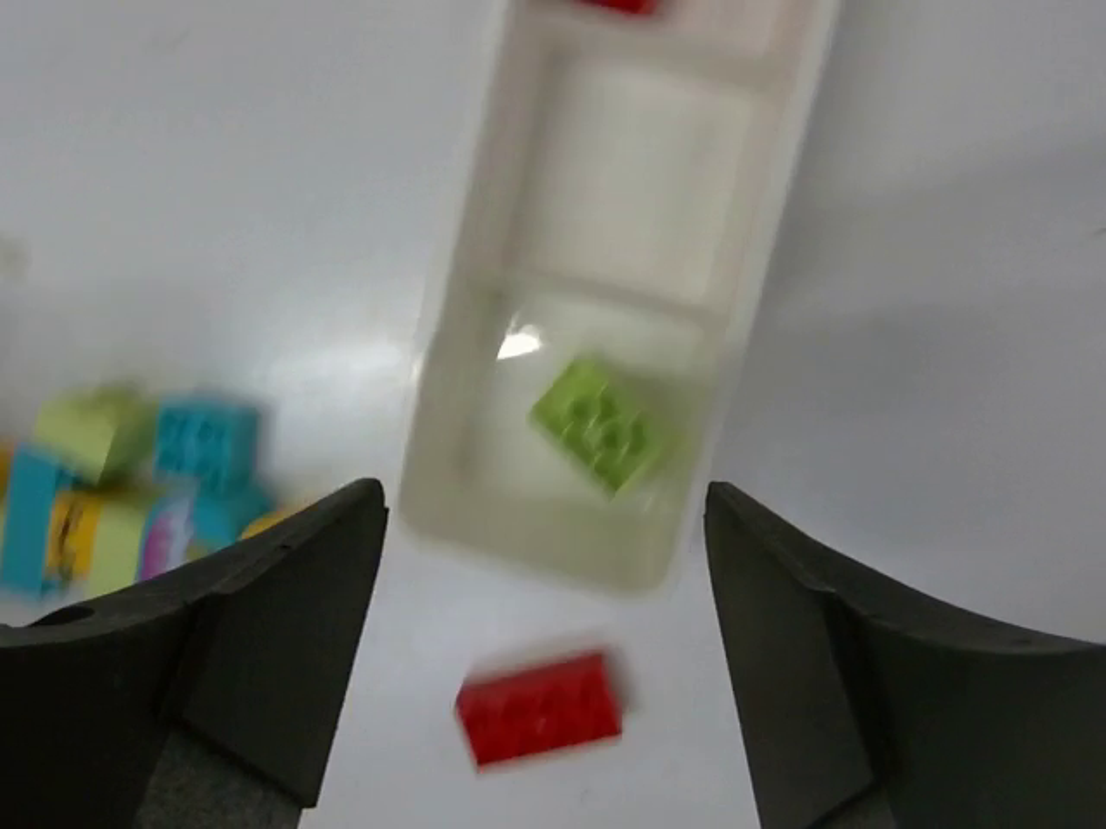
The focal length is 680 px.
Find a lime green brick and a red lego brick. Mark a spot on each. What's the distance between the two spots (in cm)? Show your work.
Lime green brick: pixel (593, 418), depth ≈ 24.7 cm
Red lego brick: pixel (555, 707), depth ≈ 27.3 cm
Offset across the image ≈ 11.8 cm
Depth offset = 27.3 - 24.7 = 2.6 cm
Straight-line distance = sqrt(offset across the image^2 + depth offset^2) = sqrt(11.8^2 + 2.6^2) = 12.1 cm
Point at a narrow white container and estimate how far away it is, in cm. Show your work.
Position in the image: (643, 137)
Opposite edges: (463, 223), (755, 303)
Span in the image = sqrt((755 - 463)^2 + (303 - 223)^2) = 303 px
True span ≈ 11.5 cm
Depth = focal length * true span / span in the image = 680 * 11.5 / 303 = 25.8 cm
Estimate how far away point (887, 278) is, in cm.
25.3
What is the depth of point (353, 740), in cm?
29.9
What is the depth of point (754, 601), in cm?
11.1
